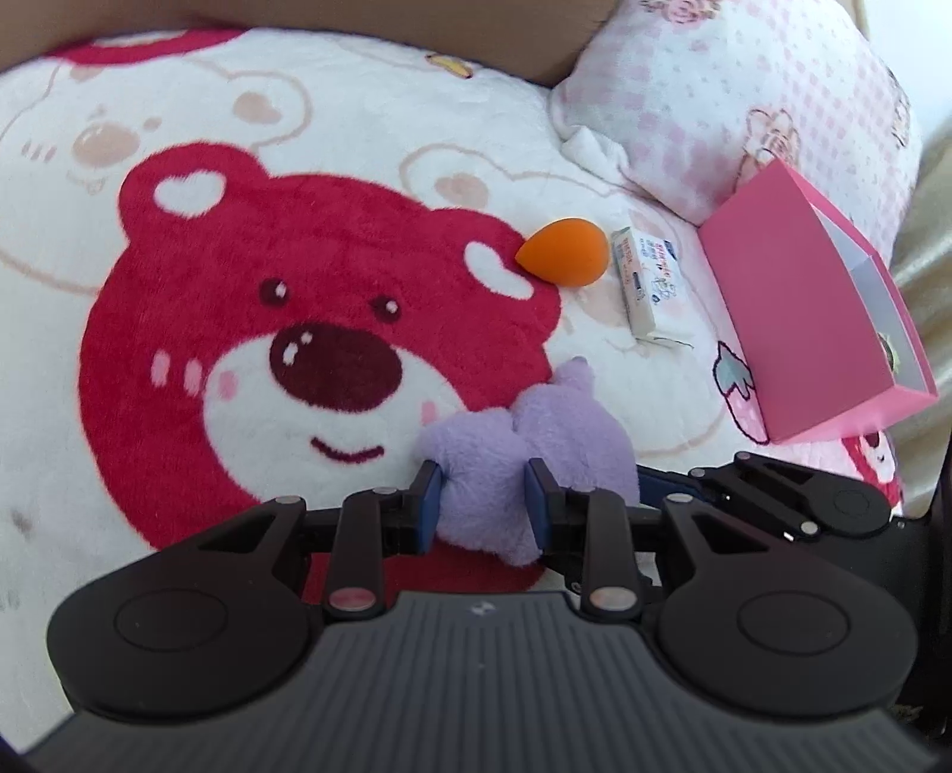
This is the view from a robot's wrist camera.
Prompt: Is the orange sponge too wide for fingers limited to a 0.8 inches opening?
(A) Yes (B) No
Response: (A) Yes

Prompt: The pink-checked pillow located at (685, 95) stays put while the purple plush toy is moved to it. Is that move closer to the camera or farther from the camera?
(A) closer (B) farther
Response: (B) farther

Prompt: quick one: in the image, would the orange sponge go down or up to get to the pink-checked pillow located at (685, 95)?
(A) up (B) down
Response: (A) up

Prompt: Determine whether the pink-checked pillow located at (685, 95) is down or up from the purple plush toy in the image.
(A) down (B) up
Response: (B) up

